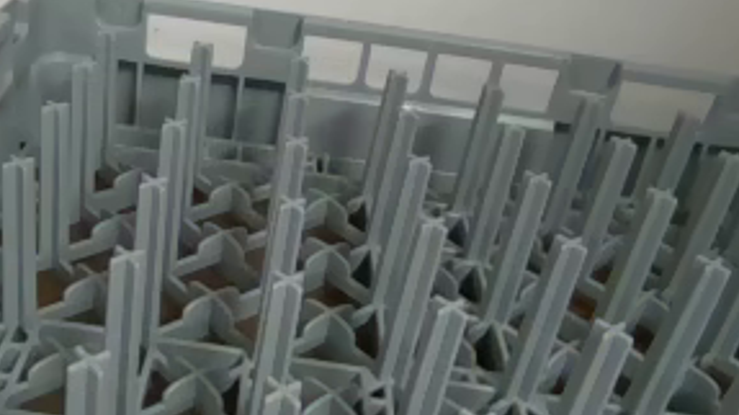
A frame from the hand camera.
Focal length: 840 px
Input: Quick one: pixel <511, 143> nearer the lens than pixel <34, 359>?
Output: no
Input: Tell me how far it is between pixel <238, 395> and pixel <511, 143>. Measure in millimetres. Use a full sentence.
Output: The direct distance between pixel <238, 395> and pixel <511, 143> works out to 234 millimeters.
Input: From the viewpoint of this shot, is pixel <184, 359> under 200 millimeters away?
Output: no
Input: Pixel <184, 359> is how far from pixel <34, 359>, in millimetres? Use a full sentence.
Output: The distance separating pixel <34, 359> and pixel <184, 359> is roughly 64 millimeters.
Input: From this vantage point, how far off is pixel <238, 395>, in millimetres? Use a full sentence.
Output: Pixel <238, 395> sits 351 millimeters from the camera.
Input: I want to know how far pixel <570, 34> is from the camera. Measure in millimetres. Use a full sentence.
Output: Pixel <570, 34> is at a depth of 612 millimeters.
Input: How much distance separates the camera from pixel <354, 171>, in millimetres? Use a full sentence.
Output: The depth of pixel <354, 171> is 536 millimeters.
